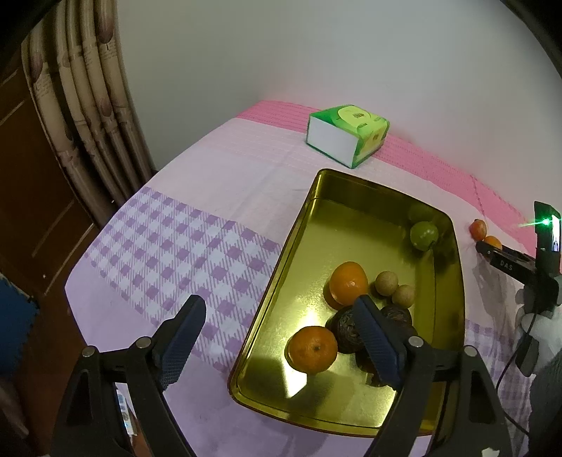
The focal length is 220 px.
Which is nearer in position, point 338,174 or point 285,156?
point 338,174

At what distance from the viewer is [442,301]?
17.3cm

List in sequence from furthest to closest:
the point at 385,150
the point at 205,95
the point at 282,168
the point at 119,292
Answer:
the point at 205,95 → the point at 385,150 → the point at 282,168 → the point at 119,292

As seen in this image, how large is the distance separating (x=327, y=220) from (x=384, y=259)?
7.9 centimetres

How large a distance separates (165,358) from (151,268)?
16.6 centimetres

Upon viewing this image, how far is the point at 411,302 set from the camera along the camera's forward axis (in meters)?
0.172

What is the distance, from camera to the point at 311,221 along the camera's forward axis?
0.790 feet

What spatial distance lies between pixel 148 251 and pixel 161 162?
34.97 inches

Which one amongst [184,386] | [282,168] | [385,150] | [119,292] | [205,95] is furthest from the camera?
[205,95]

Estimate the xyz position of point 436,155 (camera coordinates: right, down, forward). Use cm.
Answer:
(36.9, -19.5, 38.3)

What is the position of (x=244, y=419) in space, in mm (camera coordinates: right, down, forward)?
(-28, 143, 126)

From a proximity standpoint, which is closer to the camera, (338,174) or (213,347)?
(213,347)

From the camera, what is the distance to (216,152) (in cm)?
32.2

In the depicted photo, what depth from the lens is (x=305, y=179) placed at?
0.941ft

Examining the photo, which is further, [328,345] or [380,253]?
[380,253]

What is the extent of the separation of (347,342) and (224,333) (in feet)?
0.335

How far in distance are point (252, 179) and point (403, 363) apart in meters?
0.267

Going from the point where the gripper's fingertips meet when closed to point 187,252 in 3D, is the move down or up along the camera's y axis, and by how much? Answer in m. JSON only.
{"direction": "up", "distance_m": 0.021}

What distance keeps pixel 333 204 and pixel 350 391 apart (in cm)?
20.6

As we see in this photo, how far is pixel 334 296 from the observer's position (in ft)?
0.572

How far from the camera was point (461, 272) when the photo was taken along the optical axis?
0.155 metres

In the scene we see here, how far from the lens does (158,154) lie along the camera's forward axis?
0.850 metres

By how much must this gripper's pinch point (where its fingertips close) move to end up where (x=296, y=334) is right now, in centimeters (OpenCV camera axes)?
(1.3, 3.8, 2.4)

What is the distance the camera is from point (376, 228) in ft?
0.791

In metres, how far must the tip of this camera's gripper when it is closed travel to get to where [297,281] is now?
0.071

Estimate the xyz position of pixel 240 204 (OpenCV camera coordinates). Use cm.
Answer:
(-4.7, -4.1, 25.3)

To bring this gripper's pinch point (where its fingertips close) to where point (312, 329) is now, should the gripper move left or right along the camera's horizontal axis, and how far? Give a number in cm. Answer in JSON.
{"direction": "right", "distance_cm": 2.5}
